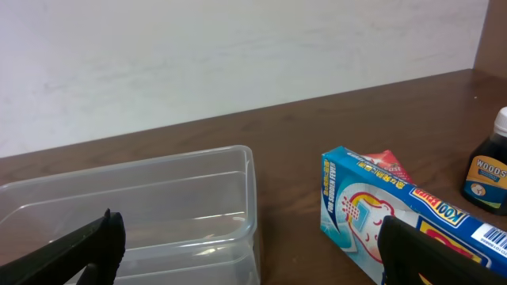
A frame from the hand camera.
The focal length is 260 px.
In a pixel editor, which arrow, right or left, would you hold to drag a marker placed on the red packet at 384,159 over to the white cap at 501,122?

Right

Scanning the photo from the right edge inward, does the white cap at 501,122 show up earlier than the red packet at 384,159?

Yes

